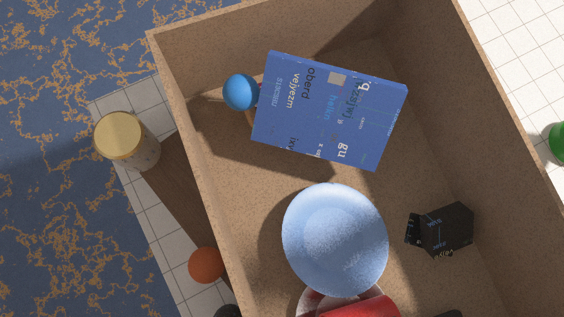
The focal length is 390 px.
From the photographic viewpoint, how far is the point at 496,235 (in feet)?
1.962

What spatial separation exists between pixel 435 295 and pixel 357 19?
478 mm

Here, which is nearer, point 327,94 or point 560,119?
point 327,94

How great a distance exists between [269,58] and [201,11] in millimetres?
1114

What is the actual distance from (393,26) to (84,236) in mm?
1172

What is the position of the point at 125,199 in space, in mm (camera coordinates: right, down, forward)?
(-540, 142, 1334)

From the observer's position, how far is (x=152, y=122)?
67.7 cm

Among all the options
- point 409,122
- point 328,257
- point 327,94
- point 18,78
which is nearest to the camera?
point 327,94

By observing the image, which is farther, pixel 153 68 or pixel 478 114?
pixel 153 68

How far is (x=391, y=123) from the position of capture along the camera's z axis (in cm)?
55.1

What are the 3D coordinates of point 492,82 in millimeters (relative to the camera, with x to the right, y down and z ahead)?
(270, -98, 495)

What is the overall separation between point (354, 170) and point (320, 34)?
23.9 cm

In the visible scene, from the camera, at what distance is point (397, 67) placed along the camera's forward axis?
0.711 m

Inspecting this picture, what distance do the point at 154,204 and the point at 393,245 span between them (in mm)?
410

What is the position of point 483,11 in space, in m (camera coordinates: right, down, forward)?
(0.403, -0.294, 0.771)

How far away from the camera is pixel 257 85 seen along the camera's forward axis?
1.902 feet

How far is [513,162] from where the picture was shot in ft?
1.670

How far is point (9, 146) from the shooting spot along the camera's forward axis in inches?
53.04

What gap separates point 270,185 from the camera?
2.179 ft

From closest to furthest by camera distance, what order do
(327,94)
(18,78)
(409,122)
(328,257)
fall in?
(327,94), (328,257), (409,122), (18,78)

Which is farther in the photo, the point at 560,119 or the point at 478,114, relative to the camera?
the point at 560,119

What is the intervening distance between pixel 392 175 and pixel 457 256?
17.3cm

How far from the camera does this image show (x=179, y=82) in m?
0.619
